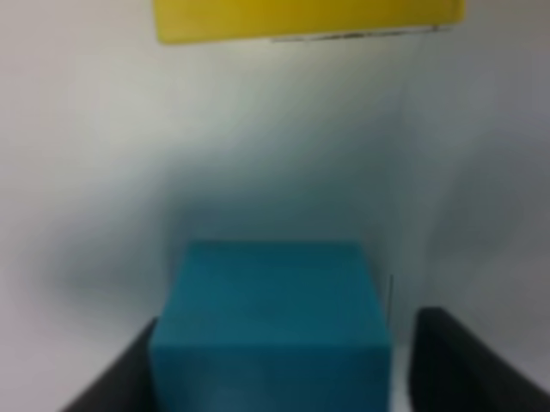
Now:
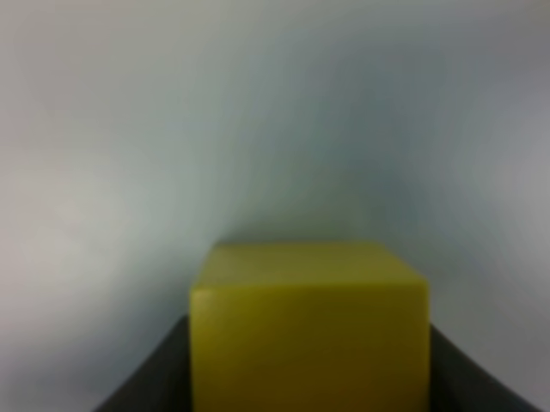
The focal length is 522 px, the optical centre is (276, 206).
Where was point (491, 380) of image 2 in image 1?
on the gripper
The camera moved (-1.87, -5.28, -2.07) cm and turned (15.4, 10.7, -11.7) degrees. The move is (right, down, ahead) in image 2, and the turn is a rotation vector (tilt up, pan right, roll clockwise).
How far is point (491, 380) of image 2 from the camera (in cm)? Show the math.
Same point in image 1: it moves with the camera, so can't triangulate
Estimated depth ≈ 10.2 cm
